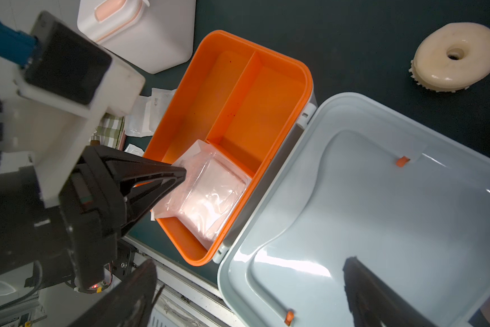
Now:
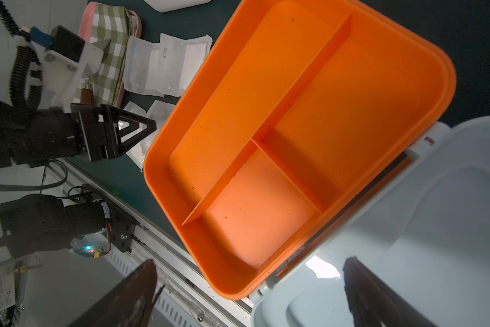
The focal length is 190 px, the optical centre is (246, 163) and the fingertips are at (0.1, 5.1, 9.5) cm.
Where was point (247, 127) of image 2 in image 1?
[205, 134]
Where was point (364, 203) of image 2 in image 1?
[281, 169]
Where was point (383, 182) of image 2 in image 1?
[291, 151]
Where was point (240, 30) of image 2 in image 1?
[196, 73]
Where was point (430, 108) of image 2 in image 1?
[301, 95]
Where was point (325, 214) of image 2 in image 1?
[254, 177]
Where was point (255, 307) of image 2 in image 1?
[220, 270]
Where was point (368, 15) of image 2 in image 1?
[262, 50]
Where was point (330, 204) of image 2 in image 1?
[257, 169]
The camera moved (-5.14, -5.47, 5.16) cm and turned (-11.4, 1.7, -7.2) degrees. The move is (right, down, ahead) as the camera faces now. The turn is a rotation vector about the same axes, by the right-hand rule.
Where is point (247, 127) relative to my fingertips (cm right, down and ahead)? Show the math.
Match in image 1: (205, 134)
Lens distortion: small
Corrected for the turn = (205, 134) rotated by (11.4, -1.7, 7.2) degrees = (203, 88)
Parallax in x = 203 − 247 = -44 px
Pixels from centre = 203 − 246 = -43 px
Depth = (focal length × move right − pixels from centre × move ahead) / parallax = (190 × (-5.14) − (-43) × 5.16) / (-44) = (-976.6 − (-221.88)) / (-44) = -754.72 / (-44) = 17.2 cm
Right of the camera ≈ 0.1 cm
Down from the camera ≈ -3.1 cm
Offset = (right, down, depth) − fingertips = (0.1, -3.1, 17.2) − (0.1, 5.1, 9.5) = (0.0, -8.2, 7.7) cm
Between the fingers? no
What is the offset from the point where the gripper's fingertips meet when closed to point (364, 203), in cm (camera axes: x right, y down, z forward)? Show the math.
Match in image 1: (281, 169)
Lens distortion: small
Corrected for the turn = (281, 169) rotated by (11.4, -1.7, 7.2) degrees = (277, 135)
Parallax in x = 277 − 364 = -87 px
Pixels from centre = 277 − 246 = 31 px
Depth = (focal length × move right − pixels from centre × move ahead) / parallax = (190 × (-5.14) − 31 × 5.16) / (-87) = (-976.6 − 159.96) / (-87) = -1136.56 / (-87) = 13.1 cm
Right of the camera ≈ 8.1 cm
Down from the camera ≈ 2.6 cm
Offset = (right, down, depth) − fingertips = (8.1, 2.6, 13.1) − (0.1, 5.1, 9.5) = (8.0, -2.5, 3.6) cm
Between the fingers? no
